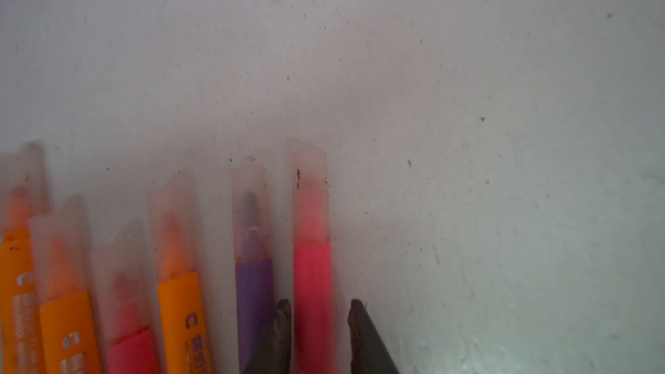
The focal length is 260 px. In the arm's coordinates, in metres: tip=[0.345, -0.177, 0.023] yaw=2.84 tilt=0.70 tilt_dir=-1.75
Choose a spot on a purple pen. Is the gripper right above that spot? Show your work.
Purple pen: at (253, 290)
Going straight down, the gripper lands at: (318, 316)
Gap right in the image ≈ -0.025 m
Gap up in the image ≈ 0.008 m
Image right, in the arm's axes = (cos(yaw), sin(yaw)) = (cos(2.84), sin(2.84)) = (-0.955, 0.297)
Image up, in the arm's axes = (-sin(yaw), cos(yaw)) = (-0.297, -0.955)
Move = gap right · image right + gap up · image up = -0.025 · (-0.955, 0.297) + 0.008 · (-0.297, -0.955) = (0.021, -0.015) m
Target = tip + move = (0.345, -0.177) + (0.021, -0.015) = (0.366, -0.192) m
Distance to move = √(0.021² + (-0.015)²) = 0.026 m
Lined up (within 0.02 m)? 0.026 ≥ 0.02, so no
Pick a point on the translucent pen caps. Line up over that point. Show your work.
Translucent pen caps: at (170, 215)
Going straight down, the gripper lands at: (318, 316)
Gap right in the image ≈ -0.068 m
Gap up in the image ≈ 0.036 m
Image right, in the arm's axes = (cos(yaw), sin(yaw)) = (cos(2.84), sin(2.84)) = (-0.955, 0.297)
Image up, in the arm's axes = (-sin(yaw), cos(yaw)) = (-0.297, -0.955)
Move = gap right · image right + gap up · image up = -0.068 · (-0.955, 0.297) + 0.036 · (-0.297, -0.955) = (0.054, -0.055) m
Target = tip + move = (0.345, -0.177) + (0.054, -0.055) = (0.399, -0.232) m
Distance to move = √(0.054² + (-0.055)²) = 0.077 m
Already lined up (within 0.02 m)? 0.077 ≥ 0.02, so no
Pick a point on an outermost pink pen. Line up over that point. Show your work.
Outermost pink pen: at (311, 270)
Going straight down, the gripper lands at: (318, 316)
Gap right in the image ≈ -0.003 m
Gap up in the image ≈ 0.015 m
Image right, in the arm's axes = (cos(yaw), sin(yaw)) = (cos(2.84), sin(2.84)) = (-0.955, 0.297)
Image up, in the arm's axes = (-sin(yaw), cos(yaw)) = (-0.297, -0.955)
Move = gap right · image right + gap up · image up = -0.003 · (-0.955, 0.297) + 0.015 · (-0.297, -0.955) = (-0.002, -0.015) m
Target = tip + move = (0.345, -0.177) + (-0.002, -0.015) = (0.343, -0.192) m
Distance to move = √((-0.002)² + (-0.015)²) = 0.015 m
Already lined up (within 0.02 m)? 0.015 < 0.02, so yes
